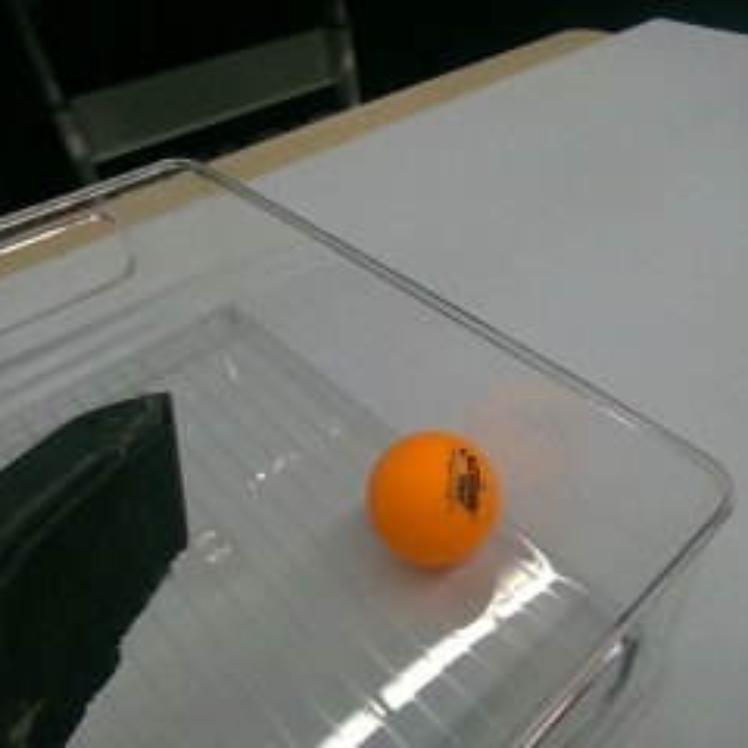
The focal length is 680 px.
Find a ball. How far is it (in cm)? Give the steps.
Position in the image: (434, 500)
Endpoints: (391, 445), (475, 550)
Span in pixels = √((475 − 391)² + (550 − 445)²) = 134 px
True span ≈ 4.0 cm
Depth = focal length × true span / span in pixels = 680 × 4.0 / 134 = 20.3 cm
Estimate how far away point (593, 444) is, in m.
0.178
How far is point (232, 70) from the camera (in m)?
1.794
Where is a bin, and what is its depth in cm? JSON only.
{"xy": [447, 319], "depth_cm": 19.8}
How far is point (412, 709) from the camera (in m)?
0.190
